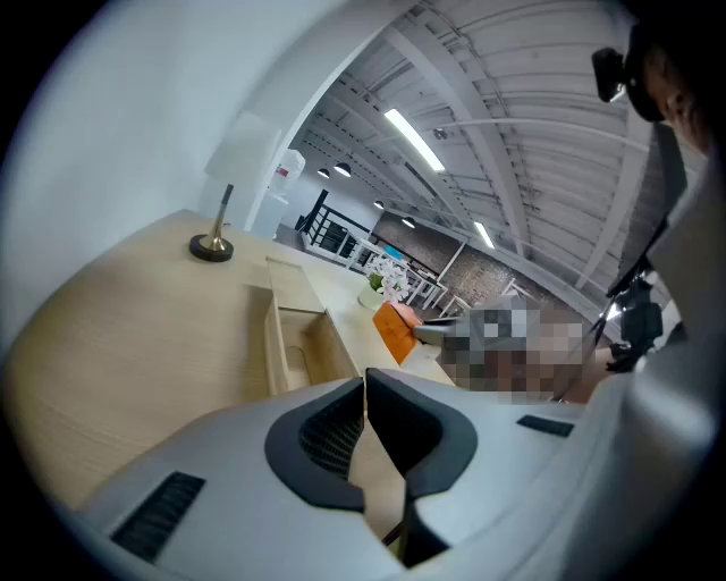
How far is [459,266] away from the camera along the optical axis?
4355mm

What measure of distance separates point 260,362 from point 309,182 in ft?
19.023

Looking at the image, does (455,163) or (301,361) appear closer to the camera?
(301,361)

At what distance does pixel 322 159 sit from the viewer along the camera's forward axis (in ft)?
14.857

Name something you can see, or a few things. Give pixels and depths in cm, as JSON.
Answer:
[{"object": "pack", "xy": [395, 330], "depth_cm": 34.5}]

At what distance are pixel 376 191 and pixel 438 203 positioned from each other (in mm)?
2091

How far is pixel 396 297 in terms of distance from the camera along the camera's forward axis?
25.64 inches

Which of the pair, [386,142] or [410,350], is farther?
[386,142]

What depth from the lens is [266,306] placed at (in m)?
0.369

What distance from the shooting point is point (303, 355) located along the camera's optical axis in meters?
0.315

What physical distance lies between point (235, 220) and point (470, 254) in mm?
5011

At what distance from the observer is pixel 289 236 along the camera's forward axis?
3638 millimetres

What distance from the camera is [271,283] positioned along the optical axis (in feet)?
1.107

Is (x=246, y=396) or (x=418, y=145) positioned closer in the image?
(x=246, y=396)

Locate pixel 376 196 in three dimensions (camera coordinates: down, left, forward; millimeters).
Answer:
(-3037, -375, 5282)

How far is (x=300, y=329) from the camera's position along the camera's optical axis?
1.115 ft

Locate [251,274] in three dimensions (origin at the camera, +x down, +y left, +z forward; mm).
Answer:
(-40, 323, 434)

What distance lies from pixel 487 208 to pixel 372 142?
2874 mm
